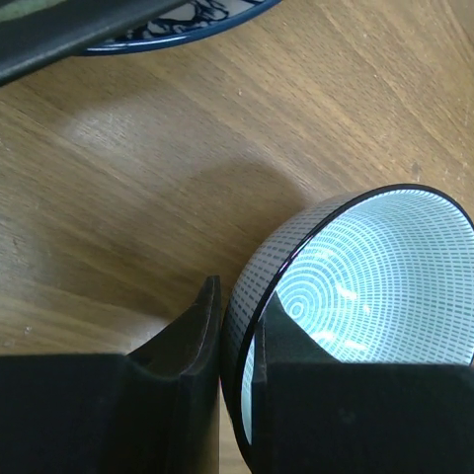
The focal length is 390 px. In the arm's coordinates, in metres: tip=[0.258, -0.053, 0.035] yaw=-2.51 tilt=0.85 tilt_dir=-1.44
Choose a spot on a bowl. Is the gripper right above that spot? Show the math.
Bowl: at (201, 19)
Going straight down, the gripper lands at: (220, 277)
Offset right in the image ≈ -0.029 m
Offset up in the image ≈ 0.079 m
Image right, in the arm's axes = (cos(yaw), sin(yaw)) = (cos(-2.51), sin(-2.51)) = (-0.807, -0.590)
Image up, in the arm's axes = (-sin(yaw), cos(yaw)) = (0.590, -0.807)
Move = offset right × image right + offset up × image up = -0.029 × (-0.807, -0.590) + 0.079 × (0.590, -0.807) = (0.070, -0.047) m
New position = tip + move = (0.258, -0.053) + (0.070, -0.047) = (0.328, -0.100) m
Length of the move = √(0.070² + (-0.047)²) = 0.084 m
Lined up (within 0.02 m)? 0.084 ≥ 0.02, so no
